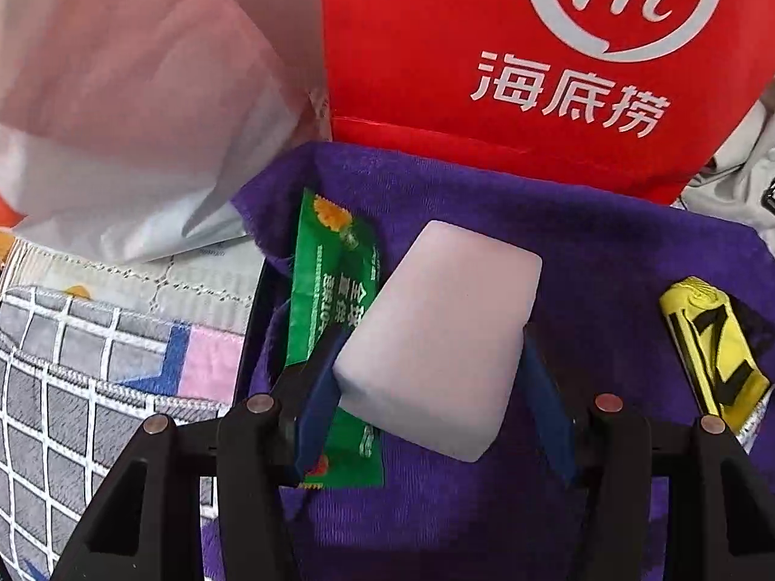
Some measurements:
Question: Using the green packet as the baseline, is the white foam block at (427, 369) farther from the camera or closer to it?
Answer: closer

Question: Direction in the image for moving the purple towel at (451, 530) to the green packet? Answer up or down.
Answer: up

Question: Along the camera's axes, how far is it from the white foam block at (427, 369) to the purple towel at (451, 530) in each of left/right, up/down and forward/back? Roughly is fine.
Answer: right by 9 millimetres / down by 90 millimetres / forward by 24 millimetres

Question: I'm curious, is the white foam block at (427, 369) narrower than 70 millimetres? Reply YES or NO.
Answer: YES

